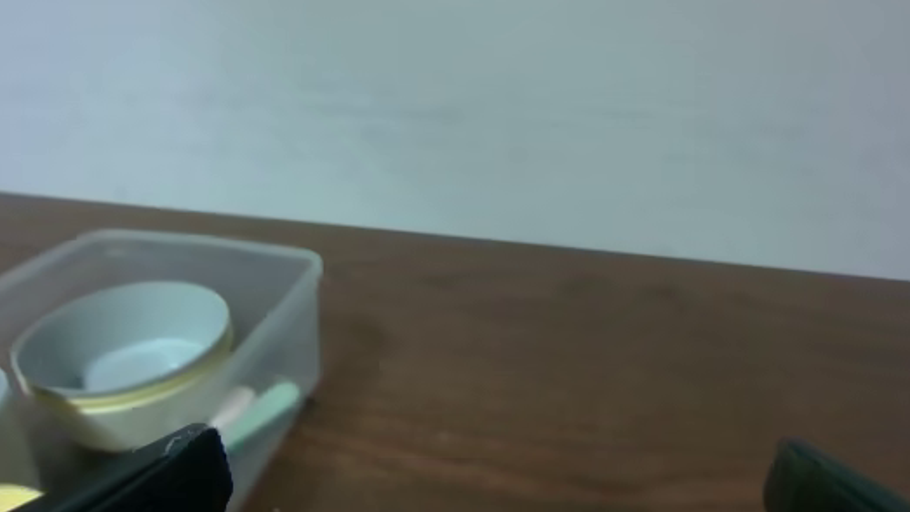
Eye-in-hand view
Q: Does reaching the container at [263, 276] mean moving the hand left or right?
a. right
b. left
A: b
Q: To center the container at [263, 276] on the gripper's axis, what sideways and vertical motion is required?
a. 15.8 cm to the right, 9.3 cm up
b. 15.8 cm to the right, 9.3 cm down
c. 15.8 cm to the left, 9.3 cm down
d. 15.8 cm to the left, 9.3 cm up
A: c
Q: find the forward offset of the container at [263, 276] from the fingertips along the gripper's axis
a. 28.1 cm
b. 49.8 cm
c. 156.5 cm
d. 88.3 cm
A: a
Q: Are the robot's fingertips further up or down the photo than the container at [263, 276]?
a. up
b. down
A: b
